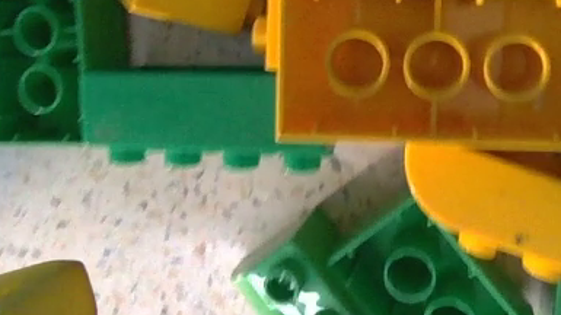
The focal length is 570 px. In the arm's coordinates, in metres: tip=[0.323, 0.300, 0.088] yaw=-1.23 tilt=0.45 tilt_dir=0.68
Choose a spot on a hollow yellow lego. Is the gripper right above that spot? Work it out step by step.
Hollow yellow lego: at (484, 67)
Where the gripper would land: (403, 209)
Offset right in the picture ≈ 0.019 m
Offset up in the picture ≈ 0.036 m
Picture right, in the arm's axes = (cos(yaw), sin(yaw)) = (cos(-1.23), sin(-1.23)) = (0.334, -0.942)
Picture up, in the arm's axes = (-sin(yaw), cos(yaw)) = (0.942, 0.334)
Move = offset right × picture right + offset up × picture up = 0.019 × (0.334, -0.942) + 0.036 × (0.942, 0.334) = (0.040, -0.006) m
New position = tip + move = (0.323, 0.300) + (0.040, -0.006) = (0.363, 0.294) m
Length of the move = √(0.040² + (-0.006)²) = 0.040 m
Lined up (within 0.02 m)? 0.040 ≥ 0.02, so no
